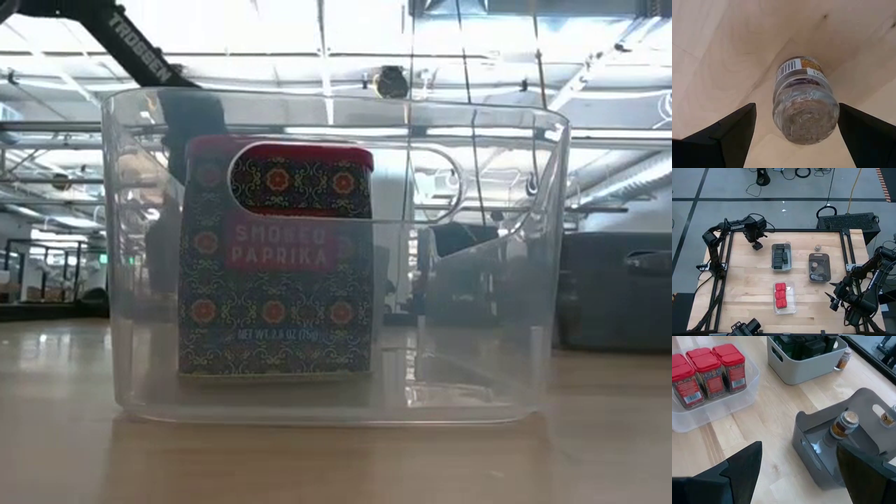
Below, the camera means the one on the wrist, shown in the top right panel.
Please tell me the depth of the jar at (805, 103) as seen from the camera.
~7.5 centimetres

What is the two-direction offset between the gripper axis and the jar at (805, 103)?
right 0.1 centimetres, then up 2.1 centimetres

